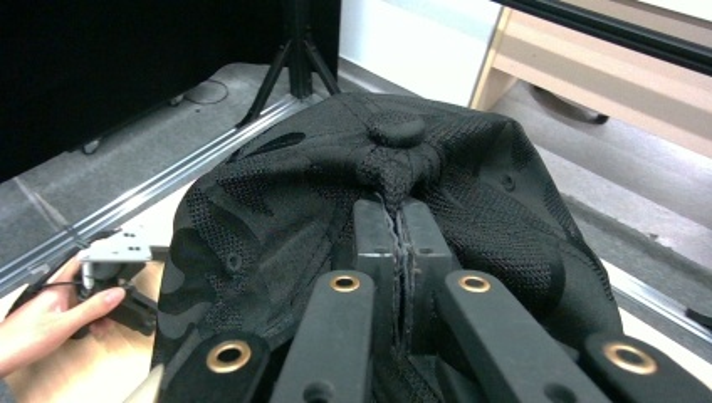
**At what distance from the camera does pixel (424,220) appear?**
0.3 feet

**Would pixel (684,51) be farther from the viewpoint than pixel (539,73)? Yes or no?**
No

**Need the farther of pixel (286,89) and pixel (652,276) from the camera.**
Pixel (286,89)

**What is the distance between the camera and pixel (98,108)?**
4.4 feet

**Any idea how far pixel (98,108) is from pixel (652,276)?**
6.7 feet

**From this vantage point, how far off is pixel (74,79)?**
4.0 feet

